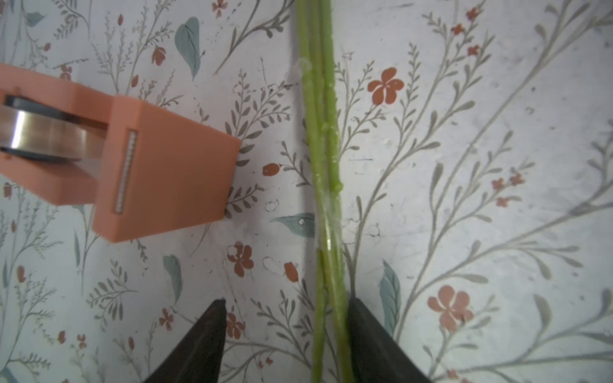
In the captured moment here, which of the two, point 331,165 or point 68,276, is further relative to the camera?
point 68,276

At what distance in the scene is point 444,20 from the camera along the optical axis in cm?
8.3

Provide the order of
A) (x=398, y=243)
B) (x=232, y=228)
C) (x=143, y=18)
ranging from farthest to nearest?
(x=143, y=18)
(x=232, y=228)
(x=398, y=243)

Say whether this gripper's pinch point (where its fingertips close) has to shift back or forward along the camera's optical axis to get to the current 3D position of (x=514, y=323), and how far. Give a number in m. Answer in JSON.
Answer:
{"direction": "back", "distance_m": 0.019}

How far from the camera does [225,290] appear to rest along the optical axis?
0.117 m

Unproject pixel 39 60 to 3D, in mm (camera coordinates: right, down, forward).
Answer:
(-213, -102, 180)

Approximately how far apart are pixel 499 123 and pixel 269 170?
93mm

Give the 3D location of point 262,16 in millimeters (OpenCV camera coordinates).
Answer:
(-15, -83, 109)

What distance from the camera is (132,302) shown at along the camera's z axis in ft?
0.465

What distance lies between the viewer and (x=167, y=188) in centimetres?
8.3

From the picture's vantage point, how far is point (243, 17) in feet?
0.369

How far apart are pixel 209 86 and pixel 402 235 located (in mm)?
120

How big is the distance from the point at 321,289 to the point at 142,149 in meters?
0.089

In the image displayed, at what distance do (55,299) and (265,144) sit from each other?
0.214m

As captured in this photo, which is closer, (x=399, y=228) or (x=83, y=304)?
(x=399, y=228)

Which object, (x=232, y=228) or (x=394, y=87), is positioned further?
(x=232, y=228)

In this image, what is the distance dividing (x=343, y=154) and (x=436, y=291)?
6.3 cm

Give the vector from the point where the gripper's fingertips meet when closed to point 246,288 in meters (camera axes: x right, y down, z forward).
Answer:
(-0.024, -0.002, 0.017)

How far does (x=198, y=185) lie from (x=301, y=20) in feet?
0.288

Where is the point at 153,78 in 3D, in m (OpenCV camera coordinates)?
(-0.086, -0.066, 0.135)

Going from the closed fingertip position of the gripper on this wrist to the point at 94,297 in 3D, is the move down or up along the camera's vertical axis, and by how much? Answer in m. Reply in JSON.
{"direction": "down", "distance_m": 0.023}

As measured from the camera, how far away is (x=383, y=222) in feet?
0.297

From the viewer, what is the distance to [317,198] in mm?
97

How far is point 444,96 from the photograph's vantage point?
0.274 feet

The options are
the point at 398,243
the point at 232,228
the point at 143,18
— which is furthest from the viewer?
the point at 143,18

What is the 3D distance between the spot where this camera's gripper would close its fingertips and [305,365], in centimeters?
2.8

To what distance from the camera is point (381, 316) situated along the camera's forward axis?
0.296 ft
